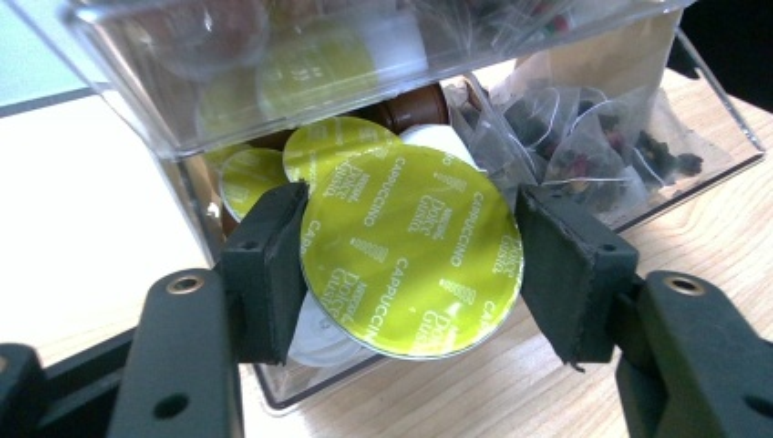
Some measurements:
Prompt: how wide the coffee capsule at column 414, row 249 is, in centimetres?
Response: 4.6 centimetres or so.

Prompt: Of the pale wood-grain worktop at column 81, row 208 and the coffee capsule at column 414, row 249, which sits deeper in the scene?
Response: The pale wood-grain worktop.

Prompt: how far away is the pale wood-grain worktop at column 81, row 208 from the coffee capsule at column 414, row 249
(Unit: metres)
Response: Straight line: 0.310 metres.

